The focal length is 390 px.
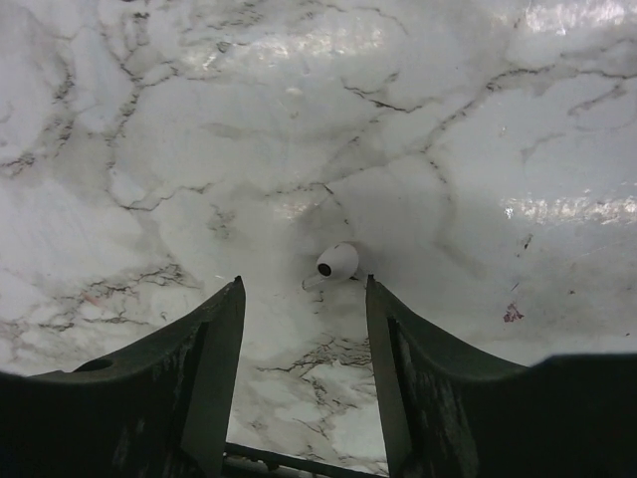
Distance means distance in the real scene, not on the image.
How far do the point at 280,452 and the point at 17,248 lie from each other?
0.194 metres

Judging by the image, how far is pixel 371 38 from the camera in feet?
0.444

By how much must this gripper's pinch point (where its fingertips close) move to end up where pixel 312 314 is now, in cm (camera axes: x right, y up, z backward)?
(0.2, -1.5, -3.5)

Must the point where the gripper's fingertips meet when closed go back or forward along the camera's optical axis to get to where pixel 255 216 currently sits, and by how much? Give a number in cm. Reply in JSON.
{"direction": "forward", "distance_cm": 2.5}

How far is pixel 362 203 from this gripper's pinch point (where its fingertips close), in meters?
0.042

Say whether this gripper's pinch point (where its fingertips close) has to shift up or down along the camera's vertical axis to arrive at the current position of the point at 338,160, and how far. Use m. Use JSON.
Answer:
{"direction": "up", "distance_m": 0.051}

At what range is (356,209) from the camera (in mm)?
159

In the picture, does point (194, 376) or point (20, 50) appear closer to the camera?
point (194, 376)

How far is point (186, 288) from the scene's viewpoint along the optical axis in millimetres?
200

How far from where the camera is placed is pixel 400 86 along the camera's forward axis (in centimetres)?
13.8

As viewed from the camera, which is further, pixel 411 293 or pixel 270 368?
pixel 270 368

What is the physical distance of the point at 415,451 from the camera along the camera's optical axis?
0.076 meters

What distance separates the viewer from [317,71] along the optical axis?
144 mm

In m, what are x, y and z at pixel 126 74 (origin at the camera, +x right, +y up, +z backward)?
(-0.083, 0.072, -0.166)

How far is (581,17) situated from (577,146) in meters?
0.039

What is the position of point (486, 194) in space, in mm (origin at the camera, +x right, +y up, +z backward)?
(61, 17, -143)

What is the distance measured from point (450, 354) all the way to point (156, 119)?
0.154 meters

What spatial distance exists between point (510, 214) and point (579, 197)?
0.075 feet

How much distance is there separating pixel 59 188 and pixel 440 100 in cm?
19.0

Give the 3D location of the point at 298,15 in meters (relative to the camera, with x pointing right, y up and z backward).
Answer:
(-0.008, 0.081, -0.139)

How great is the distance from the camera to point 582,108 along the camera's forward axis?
125mm

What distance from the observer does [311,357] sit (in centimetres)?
19.4

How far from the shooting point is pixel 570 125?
0.128 metres

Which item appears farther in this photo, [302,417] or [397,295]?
[302,417]

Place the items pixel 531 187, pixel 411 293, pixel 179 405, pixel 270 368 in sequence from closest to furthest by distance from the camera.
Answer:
pixel 179 405, pixel 531 187, pixel 411 293, pixel 270 368

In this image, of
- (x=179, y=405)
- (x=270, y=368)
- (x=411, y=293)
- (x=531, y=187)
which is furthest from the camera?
(x=270, y=368)

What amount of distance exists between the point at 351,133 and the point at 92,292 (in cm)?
17.5
